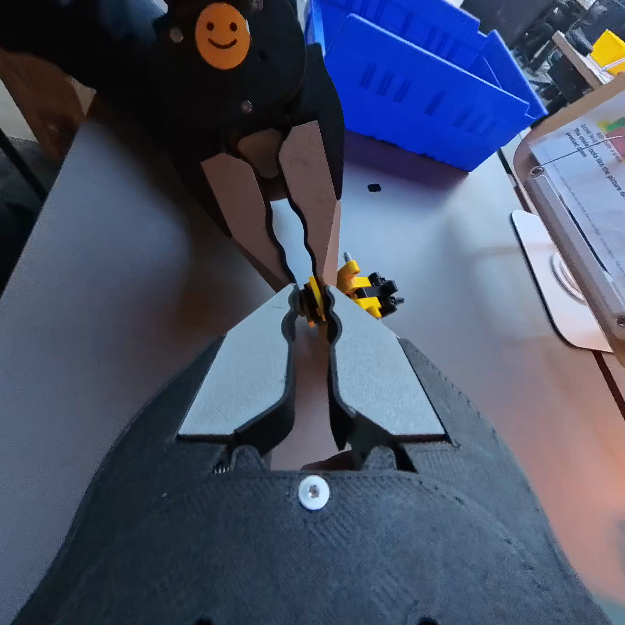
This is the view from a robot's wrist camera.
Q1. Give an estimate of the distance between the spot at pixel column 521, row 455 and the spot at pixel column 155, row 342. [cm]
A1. Approx. 32.3cm.

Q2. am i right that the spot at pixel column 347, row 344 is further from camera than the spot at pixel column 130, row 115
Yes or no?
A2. No.

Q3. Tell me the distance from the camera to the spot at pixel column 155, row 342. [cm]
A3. Approx. 17.5cm.

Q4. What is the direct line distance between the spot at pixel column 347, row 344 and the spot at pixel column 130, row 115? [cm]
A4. Approx. 29.4cm.

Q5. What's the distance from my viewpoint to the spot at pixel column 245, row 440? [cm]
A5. Approx. 6.5cm.

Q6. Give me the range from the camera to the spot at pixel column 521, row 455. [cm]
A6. Approx. 23.9cm.

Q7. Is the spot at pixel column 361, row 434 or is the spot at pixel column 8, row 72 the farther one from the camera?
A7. The spot at pixel column 8, row 72.

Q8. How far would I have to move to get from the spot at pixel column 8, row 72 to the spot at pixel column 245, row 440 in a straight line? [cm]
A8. Approx. 129.6cm.

